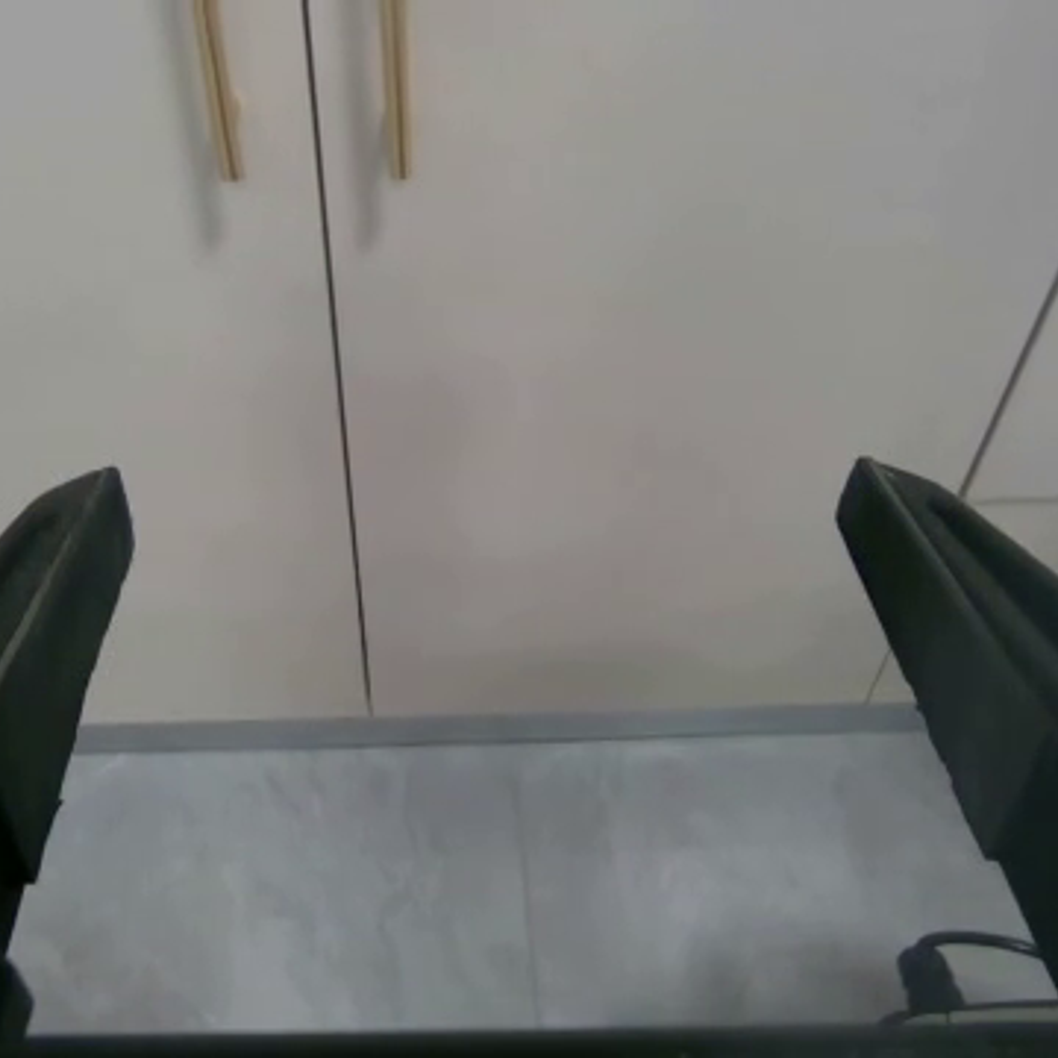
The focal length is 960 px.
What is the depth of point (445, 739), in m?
0.86
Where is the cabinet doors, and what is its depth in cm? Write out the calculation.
Location: (662, 351)
Edge pixels: (345, 355), (1015, 355)
Size in pixels = 1015 - 345 = 670 px
Physical size: about 39.4 cm
Distance = focal length * physical size / size in pixels = 960 * 39.4 / 670 = 56.5 cm
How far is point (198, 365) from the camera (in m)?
0.55
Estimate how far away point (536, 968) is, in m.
0.72
